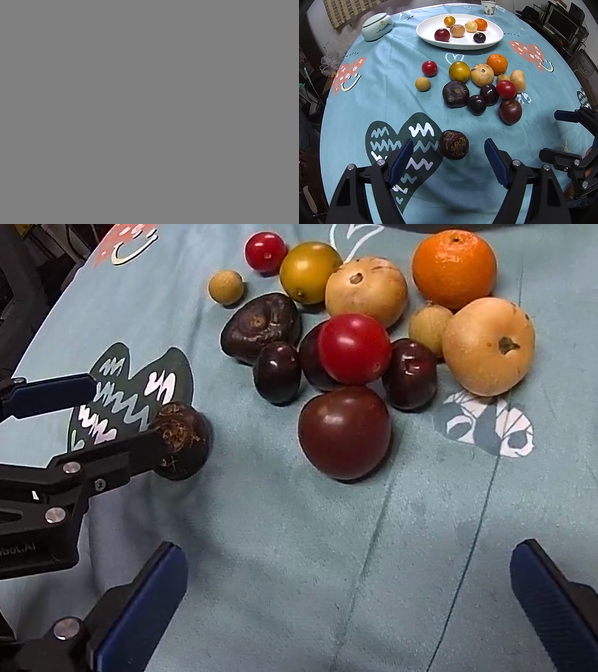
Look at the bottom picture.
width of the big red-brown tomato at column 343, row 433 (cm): 3.9
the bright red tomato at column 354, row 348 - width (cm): 3.0
